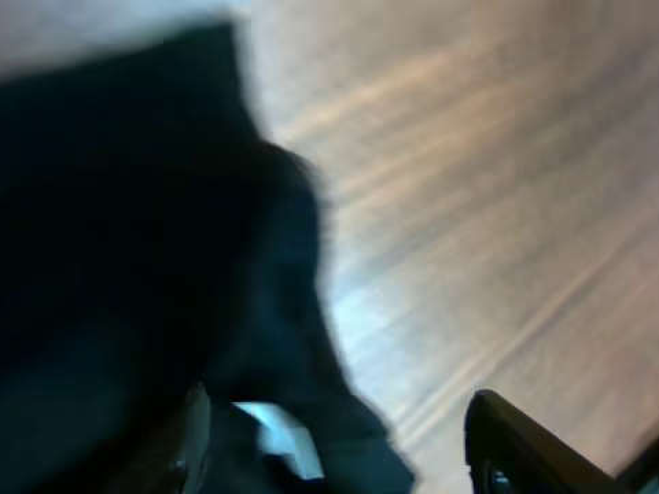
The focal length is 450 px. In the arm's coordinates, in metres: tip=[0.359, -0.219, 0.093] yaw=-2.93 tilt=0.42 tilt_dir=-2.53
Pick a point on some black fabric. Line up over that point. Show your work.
Black fabric: at (63, 247)
Where the gripper would land: (246, 262)
Offset right in the image ≈ -0.064 m
Offset up in the image ≈ 0.013 m
Image right, in the arm's axes = (cos(yaw), sin(yaw)) = (cos(-2.93), sin(-2.93)) = (-0.978, -0.210)
Image up, in the arm's axes = (-sin(yaw), cos(yaw)) = (0.210, -0.978)
Move = offset right × image right + offset up × image up = -0.064 × (-0.978, -0.210) + 0.013 × (0.210, -0.978) = (0.065, 0.001) m
Target = tip + move = (0.359, -0.219) + (0.065, 0.001) = (0.424, -0.218) m
Length of the move = √(0.065² + 0.001²) = 0.065 m
Already lined up (within 0.02 m)? 0.065 ≥ 0.02, so no
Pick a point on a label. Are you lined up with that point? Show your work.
Label: at (278, 426)
Where the gripper would land: (246, 262)
Offset right in the image ≈ 0.011 m
Offset up in the image ≈ -0.084 m
Image right, in the arm's axes = (cos(yaw), sin(yaw)) = (cos(-2.93), sin(-2.93)) = (-0.978, -0.210)
Image up, in the arm's axes = (-sin(yaw), cos(yaw)) = (0.210, -0.978)
Move = offset right × image right + offset up × image up = 0.011 × (-0.978, -0.210) + (-0.084) × (0.210, -0.978) = (-0.028, 0.080) m
Target = tip + move = (0.359, -0.219) + (-0.028, 0.080) = (0.331, -0.139) m
Length of the move = √((-0.028)² + 0.080²) = 0.085 m
Lined up (within 0.02 m)? 0.085 ≥ 0.02, so no
